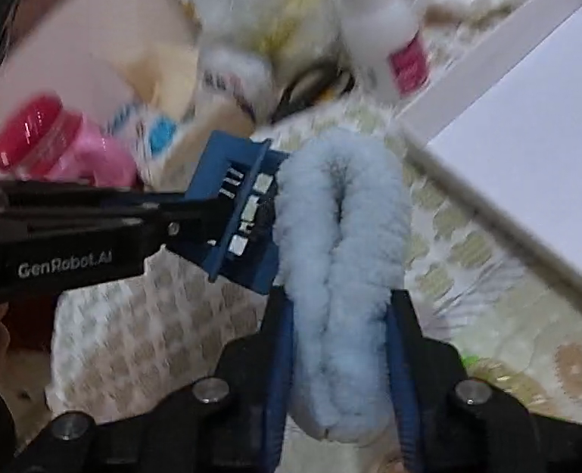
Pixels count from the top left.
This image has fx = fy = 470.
A string stretched from the spot at (x=449, y=45) to the fluffy blue scrunchie located at (x=343, y=294) would measure 28 cm.
A string stretched from the spot at (x=271, y=99) to the spot at (x=524, y=91) would measure 19 cm.
A string stretched from the spot at (x=218, y=47) to the spot at (x=98, y=342) would measure 25 cm.
A string stretched from the spot at (x=113, y=168) to the spot at (x=556, y=25) would measure 36 cm.
The camera sees the fluffy blue scrunchie located at (x=343, y=294) at a depth of 11 cm.
Out of the spot at (x=556, y=25) and the spot at (x=113, y=168), closest to the camera is the spot at (x=556, y=25).
